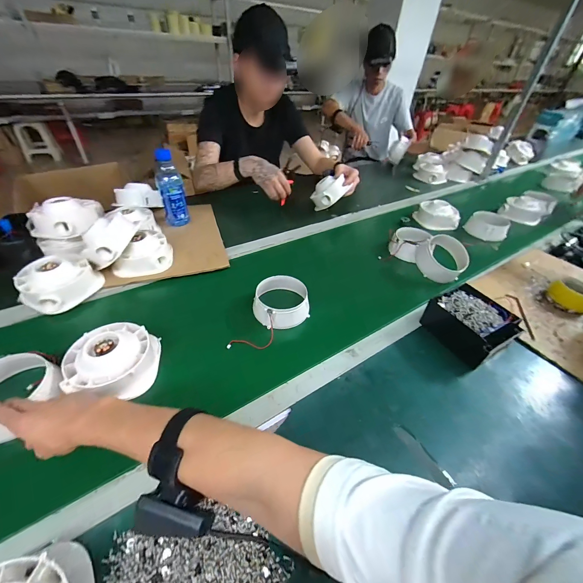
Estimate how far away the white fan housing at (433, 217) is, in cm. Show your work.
Edges: (412, 215), (460, 215)
Real size ≈ 17.1 cm
Size in pixels = 460 - 412 = 48 px
Focal length ≈ 270 px
Depth = focal length * real size / size in pixels = 270 * 17.1 / 48 = 96.2 cm
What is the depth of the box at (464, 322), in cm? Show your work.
Edges: (435, 297), (498, 351)
Real size ≈ 17.1 cm
Size in pixels = sqrt((498 - 435)^2 + (351 - 297)^2) = 83 px
Depth = focal length * real size / size in pixels = 270 * 17.1 / 83 = 55.6 cm
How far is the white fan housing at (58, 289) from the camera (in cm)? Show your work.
Edges: (13, 283), (104, 283)
Real size ≈ 19.7 cm
Size in pixels = 104 - 13 = 91 px
Depth = focal length * real size / size in pixels = 270 * 19.7 / 91 = 58.5 cm
